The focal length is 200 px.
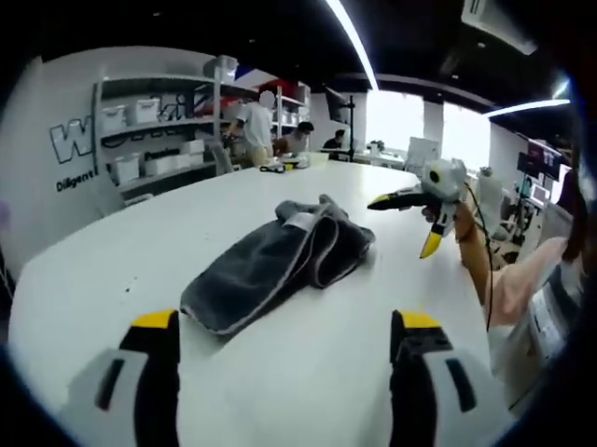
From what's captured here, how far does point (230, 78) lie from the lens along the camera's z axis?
2.107m

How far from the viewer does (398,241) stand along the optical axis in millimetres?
424

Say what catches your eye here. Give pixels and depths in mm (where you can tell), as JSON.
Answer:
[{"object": "crumpled grey towel", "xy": [271, 261], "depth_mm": 286}, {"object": "white table", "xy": [112, 271]}]

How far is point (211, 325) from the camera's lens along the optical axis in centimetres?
20.1

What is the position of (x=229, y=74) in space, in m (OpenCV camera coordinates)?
(-0.868, -2.098, 2.051)

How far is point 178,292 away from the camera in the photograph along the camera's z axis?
0.887ft

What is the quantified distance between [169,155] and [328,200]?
2661 mm

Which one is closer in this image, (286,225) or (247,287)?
(247,287)

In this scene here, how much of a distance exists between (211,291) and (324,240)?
0.185 meters

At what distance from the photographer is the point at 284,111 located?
12.880 ft

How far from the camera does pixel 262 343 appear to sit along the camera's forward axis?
20.7 centimetres

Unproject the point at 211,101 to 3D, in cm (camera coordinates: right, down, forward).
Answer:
(-126.8, -191.6, 246.1)

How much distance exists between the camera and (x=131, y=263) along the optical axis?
32.1 centimetres

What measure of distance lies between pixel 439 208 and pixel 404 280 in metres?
0.145

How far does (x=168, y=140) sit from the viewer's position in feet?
6.956

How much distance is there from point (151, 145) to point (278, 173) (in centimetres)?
204.3

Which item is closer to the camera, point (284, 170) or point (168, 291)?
point (168, 291)

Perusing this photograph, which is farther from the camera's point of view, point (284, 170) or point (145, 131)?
point (145, 131)
